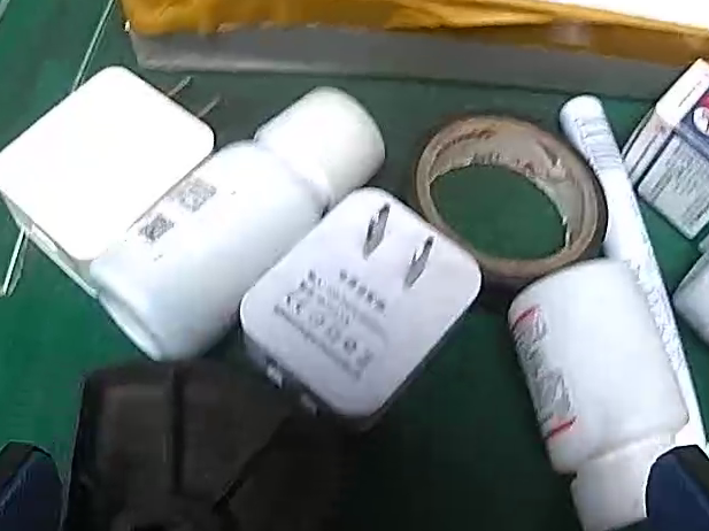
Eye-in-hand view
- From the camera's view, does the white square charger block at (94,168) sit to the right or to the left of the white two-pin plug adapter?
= left
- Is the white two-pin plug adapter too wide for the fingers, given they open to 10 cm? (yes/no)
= no
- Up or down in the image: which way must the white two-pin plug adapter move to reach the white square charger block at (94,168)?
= up
